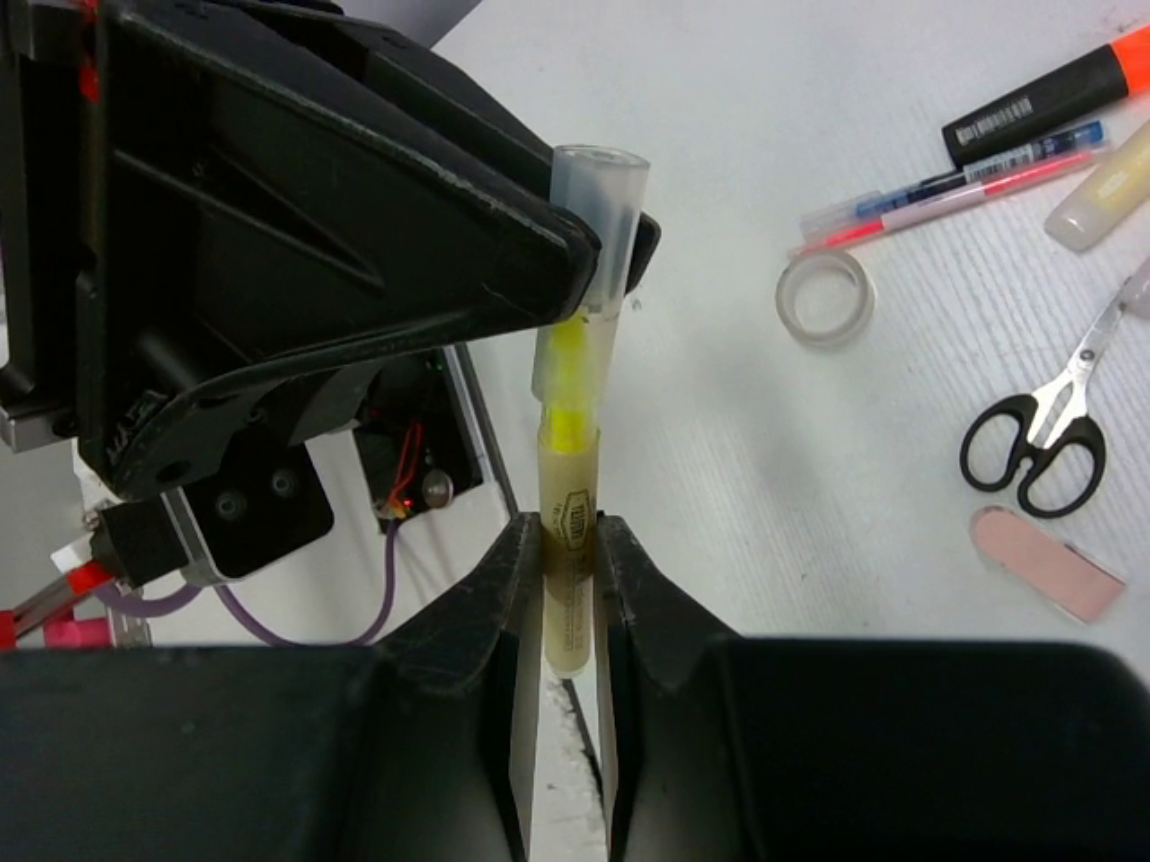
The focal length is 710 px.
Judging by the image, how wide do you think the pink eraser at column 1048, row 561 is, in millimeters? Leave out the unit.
23
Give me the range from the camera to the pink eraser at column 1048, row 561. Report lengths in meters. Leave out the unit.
0.308
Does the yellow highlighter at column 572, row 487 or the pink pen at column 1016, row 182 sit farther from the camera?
pink pen
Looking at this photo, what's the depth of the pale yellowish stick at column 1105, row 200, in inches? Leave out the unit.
12.7
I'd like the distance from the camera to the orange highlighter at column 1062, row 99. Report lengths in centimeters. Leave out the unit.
32.9
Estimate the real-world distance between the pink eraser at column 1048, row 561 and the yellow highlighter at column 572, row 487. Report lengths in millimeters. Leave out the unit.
281
